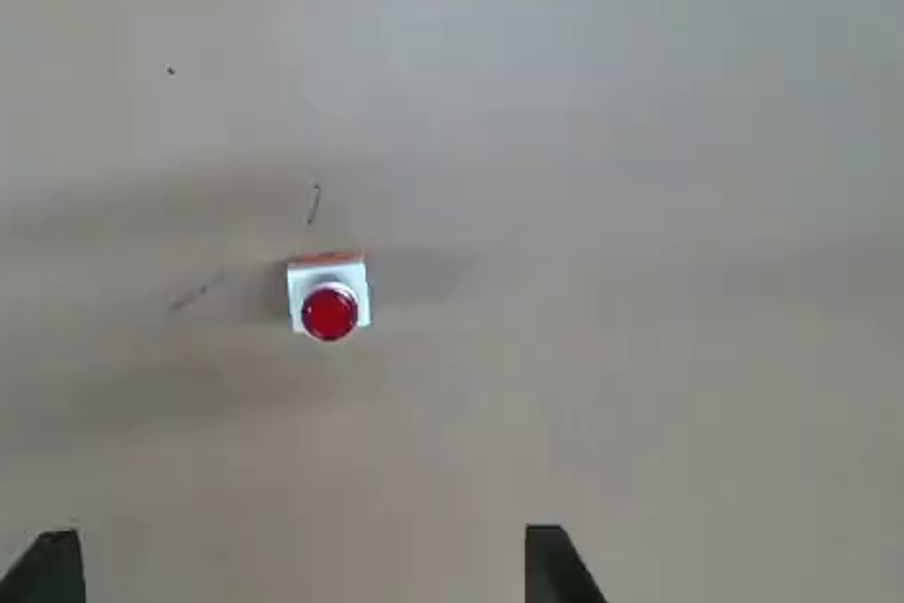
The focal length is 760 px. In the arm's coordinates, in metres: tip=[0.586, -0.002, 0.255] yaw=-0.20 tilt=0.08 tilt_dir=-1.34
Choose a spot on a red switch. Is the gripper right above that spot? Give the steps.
Red switch: at (329, 310)
Going straight down, the gripper lands at: (321, 323)
Gap right in the image ~ 0.003 m
Gap up in the image ~ 0.005 m
Image right, in the arm's axes = (cos(yaw), sin(yaw)) = (cos(-0.20), sin(-0.20)) = (0.980, -0.199)
Image up, in the arm's axes = (-sin(yaw), cos(yaw)) = (0.199, 0.980)
Move = gap right * image right + gap up * image up = 0.003 * (0.980, -0.199) + 0.005 * (0.199, 0.980) = (0.004, 0.004) m
New position = tip + move = (0.586, -0.002) + (0.004, 0.004) = (0.590, 0.002) m
Distance to move = sqrt(0.004**2 + 0.004**2) = 0.006 m
Lined up (within 0.02 m)? 0.006 < 0.02, so yes
